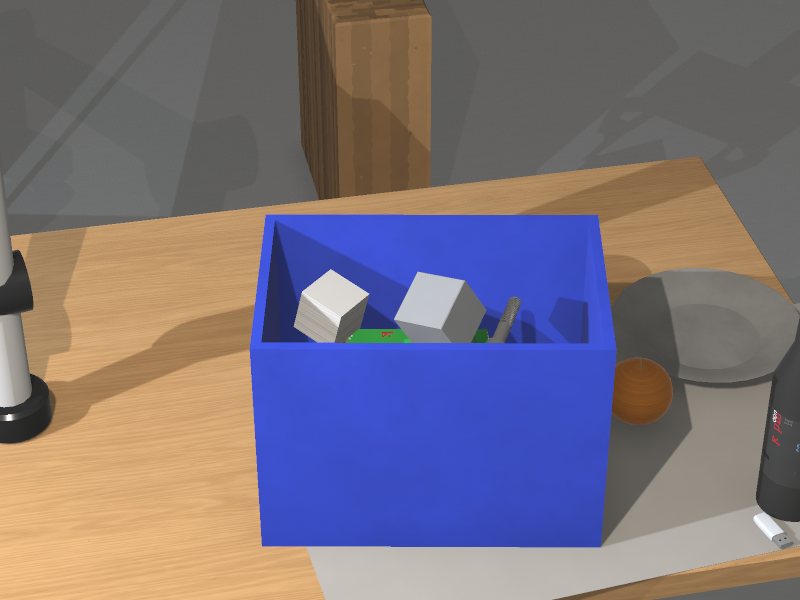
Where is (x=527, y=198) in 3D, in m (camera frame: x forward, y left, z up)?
(2.146, -0.144, 0.114)

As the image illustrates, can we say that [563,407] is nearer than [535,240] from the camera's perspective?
Yes

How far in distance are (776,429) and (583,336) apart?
203 mm

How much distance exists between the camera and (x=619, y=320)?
1.929 metres

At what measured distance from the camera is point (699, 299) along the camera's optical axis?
1.978m

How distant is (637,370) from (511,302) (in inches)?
6.28

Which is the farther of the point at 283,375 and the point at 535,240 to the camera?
the point at 535,240

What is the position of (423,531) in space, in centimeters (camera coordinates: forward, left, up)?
(167.7, -2.1, -20.4)

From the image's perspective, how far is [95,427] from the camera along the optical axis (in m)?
1.823

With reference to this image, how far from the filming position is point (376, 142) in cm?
328.1

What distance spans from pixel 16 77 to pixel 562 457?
2.624m

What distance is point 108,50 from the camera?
409.2 centimetres

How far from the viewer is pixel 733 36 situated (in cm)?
413.5

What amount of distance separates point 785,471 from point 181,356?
2.010 ft

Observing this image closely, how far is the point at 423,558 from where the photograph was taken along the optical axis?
5.497ft

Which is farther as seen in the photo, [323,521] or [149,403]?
[149,403]

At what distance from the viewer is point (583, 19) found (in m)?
4.201
